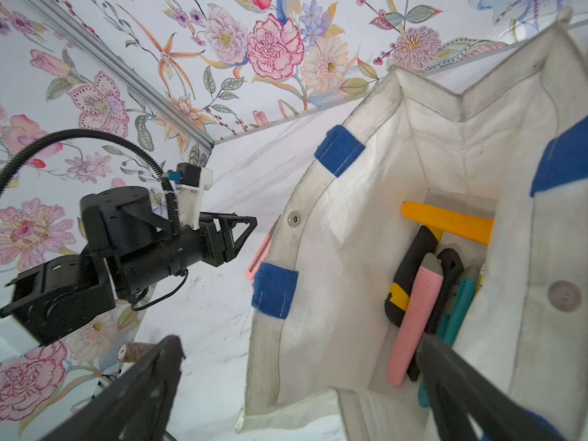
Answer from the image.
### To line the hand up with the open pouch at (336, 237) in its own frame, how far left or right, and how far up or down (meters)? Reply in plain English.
Aligning the claw with the open pouch at (336, 237) in the gripper's frame takes 0.038 meters right and 0.055 meters down.

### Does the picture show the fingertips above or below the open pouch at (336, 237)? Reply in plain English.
The fingertips appear below the open pouch at (336, 237) in the picture.

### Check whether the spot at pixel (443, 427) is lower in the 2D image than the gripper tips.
Yes.

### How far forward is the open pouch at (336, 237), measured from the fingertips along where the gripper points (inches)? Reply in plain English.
Along the tool axis, the open pouch at (336, 237) sits beyond the tool tip by 6.6 inches.

